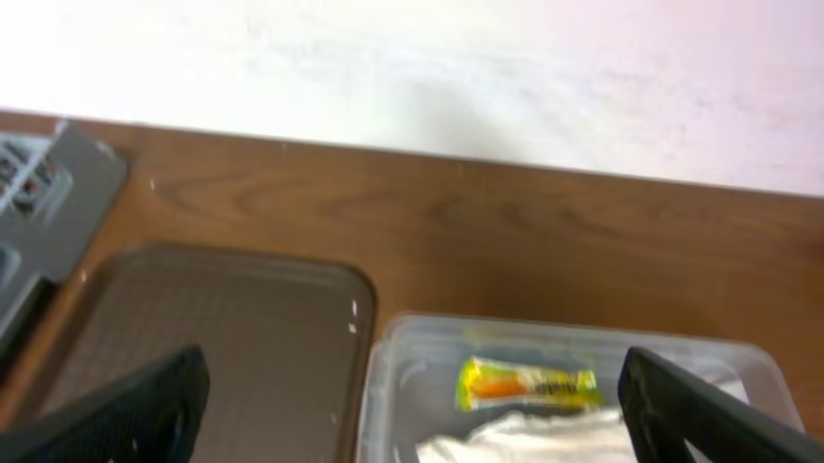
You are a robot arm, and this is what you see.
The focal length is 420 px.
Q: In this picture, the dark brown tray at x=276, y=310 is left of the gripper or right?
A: left
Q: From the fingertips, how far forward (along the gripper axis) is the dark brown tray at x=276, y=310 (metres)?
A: approximately 0.291m
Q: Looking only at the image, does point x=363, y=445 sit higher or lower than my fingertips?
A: lower
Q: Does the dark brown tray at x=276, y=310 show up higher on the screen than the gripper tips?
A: yes
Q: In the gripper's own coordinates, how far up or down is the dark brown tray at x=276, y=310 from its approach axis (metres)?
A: down by 0.189m
